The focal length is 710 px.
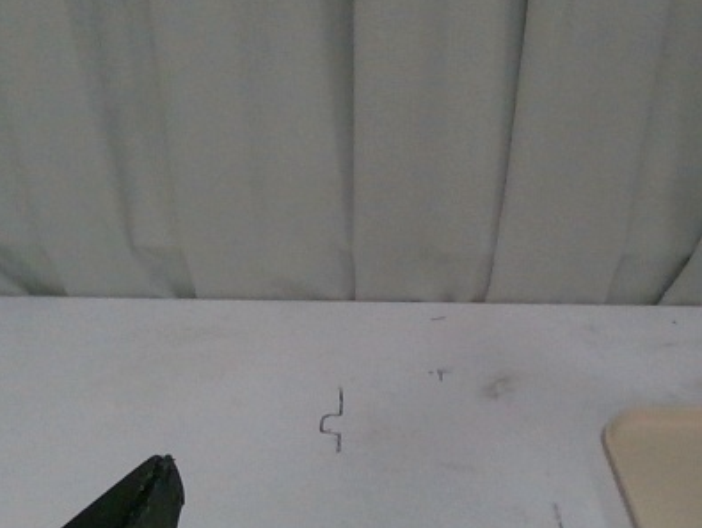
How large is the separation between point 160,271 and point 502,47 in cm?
33.8

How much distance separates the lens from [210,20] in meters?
0.490

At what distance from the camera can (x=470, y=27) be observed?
1.591 feet

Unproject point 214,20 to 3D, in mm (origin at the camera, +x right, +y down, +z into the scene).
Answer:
(-91, -162, 490)

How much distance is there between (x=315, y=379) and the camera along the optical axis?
1.776 feet

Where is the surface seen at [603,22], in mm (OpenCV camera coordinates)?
(170, -162, 478)

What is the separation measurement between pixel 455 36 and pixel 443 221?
146mm

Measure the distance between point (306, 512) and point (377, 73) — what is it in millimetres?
297

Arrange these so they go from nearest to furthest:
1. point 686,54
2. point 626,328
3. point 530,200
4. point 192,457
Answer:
point 192,457, point 686,54, point 530,200, point 626,328

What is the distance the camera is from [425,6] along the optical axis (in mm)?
479

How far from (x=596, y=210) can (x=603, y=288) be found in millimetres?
84

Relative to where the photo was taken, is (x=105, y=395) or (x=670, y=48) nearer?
(x=670, y=48)

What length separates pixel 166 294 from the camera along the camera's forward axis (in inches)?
25.31

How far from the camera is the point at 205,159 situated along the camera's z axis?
0.549 m

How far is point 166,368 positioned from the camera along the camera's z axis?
1.832 ft

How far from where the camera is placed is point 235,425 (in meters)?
0.494

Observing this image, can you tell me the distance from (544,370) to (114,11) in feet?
1.330

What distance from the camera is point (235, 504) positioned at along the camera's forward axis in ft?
1.402

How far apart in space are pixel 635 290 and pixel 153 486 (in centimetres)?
59.3

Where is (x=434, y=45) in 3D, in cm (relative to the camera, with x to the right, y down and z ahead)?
(5.8, -14.8, 49.2)

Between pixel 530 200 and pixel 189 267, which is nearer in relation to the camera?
pixel 530 200

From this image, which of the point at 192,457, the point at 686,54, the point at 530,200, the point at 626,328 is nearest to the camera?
the point at 192,457

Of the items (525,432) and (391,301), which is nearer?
(525,432)
